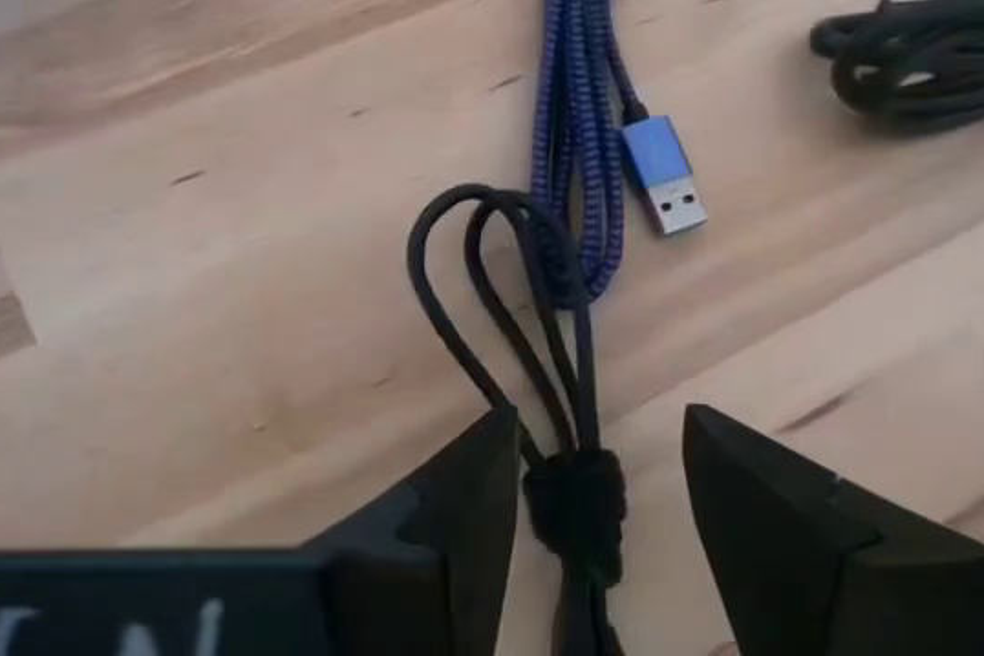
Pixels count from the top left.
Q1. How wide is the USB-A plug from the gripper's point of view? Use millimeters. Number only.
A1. 13

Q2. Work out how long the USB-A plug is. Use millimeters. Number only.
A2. 31

